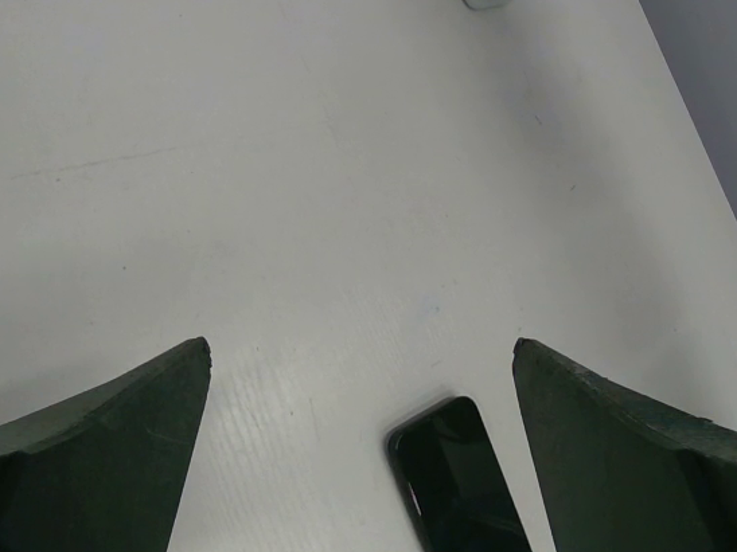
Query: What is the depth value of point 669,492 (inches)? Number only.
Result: 2.8
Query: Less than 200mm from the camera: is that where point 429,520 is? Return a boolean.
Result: false
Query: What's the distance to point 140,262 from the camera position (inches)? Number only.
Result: 10.4
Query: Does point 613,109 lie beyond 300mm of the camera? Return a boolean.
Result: true
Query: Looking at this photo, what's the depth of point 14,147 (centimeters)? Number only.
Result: 24.9
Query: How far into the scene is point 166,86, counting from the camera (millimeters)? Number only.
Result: 297
